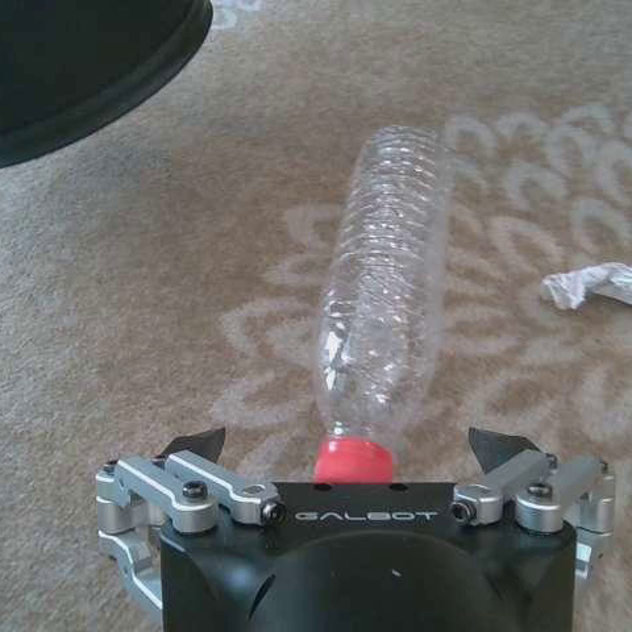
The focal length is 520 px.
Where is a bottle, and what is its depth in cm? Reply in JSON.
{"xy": [379, 325], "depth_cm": 24.1}
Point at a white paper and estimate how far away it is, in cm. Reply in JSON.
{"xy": [628, 283], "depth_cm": 27.3}
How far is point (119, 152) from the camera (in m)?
0.45
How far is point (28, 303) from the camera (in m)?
0.35
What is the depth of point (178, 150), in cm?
44.0
